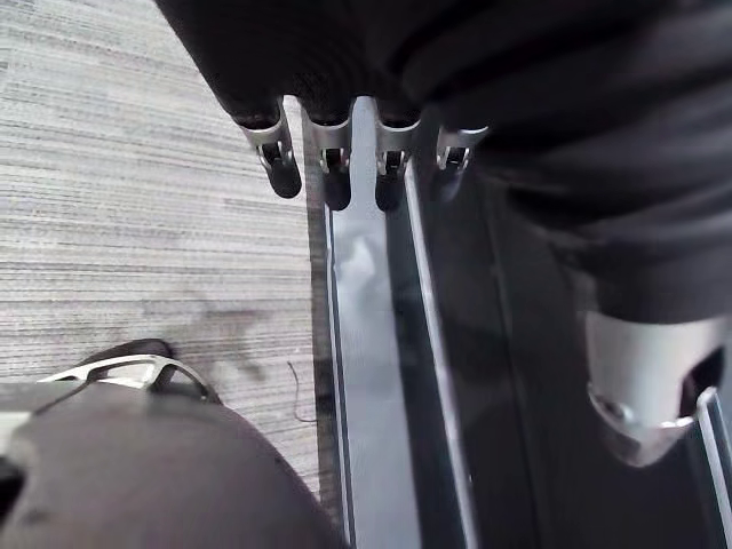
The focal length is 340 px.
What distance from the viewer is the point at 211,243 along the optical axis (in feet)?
1.814

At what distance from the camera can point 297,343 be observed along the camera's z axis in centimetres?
57.8

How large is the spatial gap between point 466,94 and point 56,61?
737mm

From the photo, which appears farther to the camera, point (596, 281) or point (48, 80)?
point (48, 80)

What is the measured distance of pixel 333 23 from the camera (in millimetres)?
63

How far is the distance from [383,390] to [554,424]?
10.98 inches

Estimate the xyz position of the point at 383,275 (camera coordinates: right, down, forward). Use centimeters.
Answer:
(1.3, -1.6, 53.0)

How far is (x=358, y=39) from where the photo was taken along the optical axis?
0.212 ft

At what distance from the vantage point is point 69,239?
0.477 m

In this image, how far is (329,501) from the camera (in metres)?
0.545

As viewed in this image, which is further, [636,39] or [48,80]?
[48,80]

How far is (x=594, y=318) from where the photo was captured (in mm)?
89

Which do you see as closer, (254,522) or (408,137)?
(254,522)

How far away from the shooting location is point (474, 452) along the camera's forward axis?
0.524 m

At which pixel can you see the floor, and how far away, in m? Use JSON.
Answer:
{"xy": [138, 206], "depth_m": 0.521}

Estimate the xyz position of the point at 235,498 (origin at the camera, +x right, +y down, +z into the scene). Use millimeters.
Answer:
(-35, 52, 86)

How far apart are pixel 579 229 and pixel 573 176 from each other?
0.045 feet

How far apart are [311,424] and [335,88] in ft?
1.828
